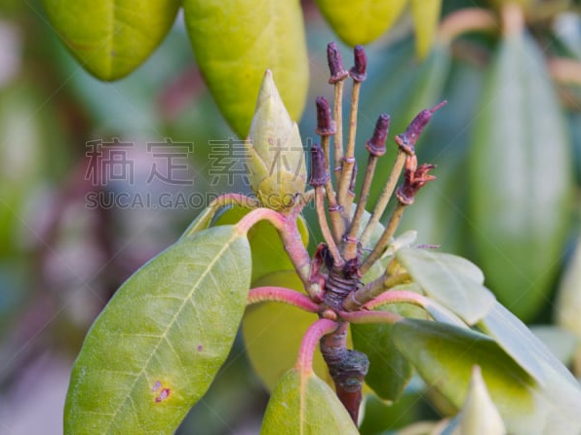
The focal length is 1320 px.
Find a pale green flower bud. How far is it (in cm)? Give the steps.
Location: (274, 151)
Edge pixels: (267, 70), (280, 210)
Size in pixels = √((280 - 267)² + (210 - 70)²) = 141 px
Physical size ≈ 2.8 cm
Depth = focal length × physical size / size in pixels = 1320 × 2.8 / 141 = 26.2 cm
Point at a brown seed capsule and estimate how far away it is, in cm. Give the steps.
Location: (416, 128)
Edge pixels: (400, 147), (444, 100)
Size in pixels = √((444 - 400)² + (147 - 100)²) = 64 px
Physical size ≈ 1.2 cm
Depth = focal length × physical size / size in pixels = 1320 × 1.2 / 64 = 24.8 cm
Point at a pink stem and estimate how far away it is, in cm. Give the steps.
Location: (282, 297)
Edge pixels: (249, 291), (318, 304)
Size in pixels = √((318 - 249)² + (304 - 291)²) = 70 px
Physical size ≈ 1.4 cm
Depth = focal length × physical size / size in pixels = 1320 × 1.4 / 70 = 26.4 cm
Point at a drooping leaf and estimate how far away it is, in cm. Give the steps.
Location: (520, 177)
Edge pixels: (520, 31), (522, 317)
Size in pixels = √((522 - 520)² + (317 - 31)²) = 286 px
Physical size ≈ 9.3 cm
Depth = focal length × physical size / size in pixels = 1320 × 9.3 / 286 = 42.9 cm
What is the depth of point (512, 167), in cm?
42.9
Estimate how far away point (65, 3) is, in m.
0.30
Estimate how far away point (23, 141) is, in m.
0.54
